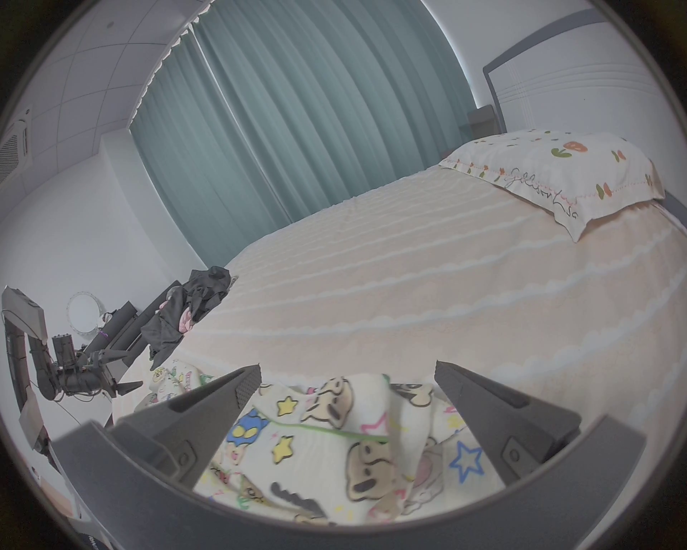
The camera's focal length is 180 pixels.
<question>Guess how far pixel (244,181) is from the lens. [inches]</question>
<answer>56.2in from the camera.</answer>
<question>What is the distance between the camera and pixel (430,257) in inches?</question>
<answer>It's 10.5in away.</answer>
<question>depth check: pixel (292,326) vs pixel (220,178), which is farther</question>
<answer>It's pixel (220,178).</answer>
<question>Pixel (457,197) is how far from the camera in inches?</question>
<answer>It's about 15.5in away.</answer>
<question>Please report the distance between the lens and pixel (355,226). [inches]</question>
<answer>Approximately 21.8in.</answer>
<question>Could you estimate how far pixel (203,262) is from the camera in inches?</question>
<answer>Pixel (203,262) sits about 86.4in away.</answer>
